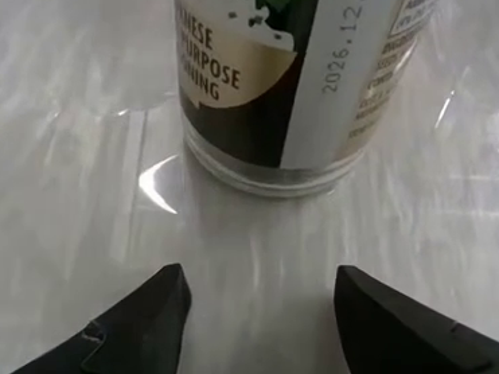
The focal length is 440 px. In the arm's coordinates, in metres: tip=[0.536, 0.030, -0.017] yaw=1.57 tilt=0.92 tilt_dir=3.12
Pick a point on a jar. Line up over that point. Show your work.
Jar: pixel (303, 77)
Going straight down, the gripper lands at: (267, 302)
Gap right in the picture: about 0.003 m
Gap up in the picture: about 0.027 m
Picture right, in the arm's axes = (cos(yaw), sin(yaw)) = (cos(1.57), sin(1.57)) = (0.001, 1.000)
Picture up, in the arm's axes = (-sin(yaw), cos(yaw)) = (-1.000, 0.001)
Move = gap right * picture right + gap up * picture up = 0.003 * (0.001, 1.000) + 0.027 * (-1.000, 0.001) = (-0.027, 0.003) m
Target = tip + move = (0.536, 0.030) + (-0.027, 0.003) = (0.509, 0.033) m
Distance to move = sqrt((-0.027)^2 + 0.003^2) = 0.027 m
Lined up before moving (within 0.02 m)? 0.027 >= 0.02, so no
